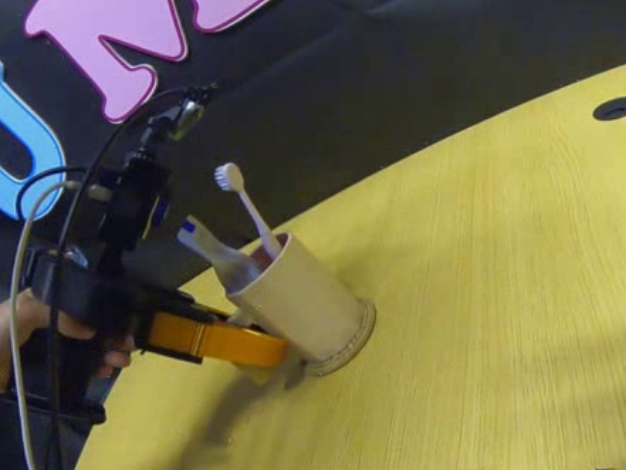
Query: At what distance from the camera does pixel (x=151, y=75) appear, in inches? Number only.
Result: 23
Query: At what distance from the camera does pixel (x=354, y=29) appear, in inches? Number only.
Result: 20
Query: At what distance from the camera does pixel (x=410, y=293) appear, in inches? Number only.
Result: 15
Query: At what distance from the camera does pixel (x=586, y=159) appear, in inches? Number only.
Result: 14
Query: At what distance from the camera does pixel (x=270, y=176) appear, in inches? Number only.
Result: 27
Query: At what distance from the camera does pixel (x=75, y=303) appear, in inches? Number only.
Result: 11
